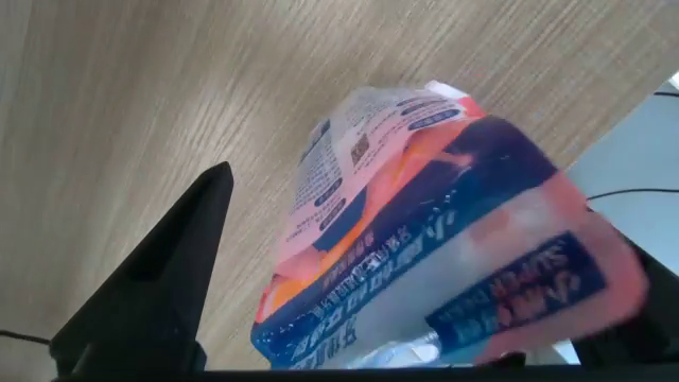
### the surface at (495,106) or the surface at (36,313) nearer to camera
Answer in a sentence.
Between the surface at (495,106) and the surface at (36,313), the one that comes first in depth is the surface at (495,106).

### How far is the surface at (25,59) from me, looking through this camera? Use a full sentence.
The distance between the camera and the surface at (25,59) comes out to 0.257 m.

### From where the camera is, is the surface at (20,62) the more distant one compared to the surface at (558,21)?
Yes.

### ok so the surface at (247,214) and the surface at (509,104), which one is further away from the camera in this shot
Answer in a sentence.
Measured from the camera, the farther of the surface at (247,214) and the surface at (509,104) is the surface at (247,214).

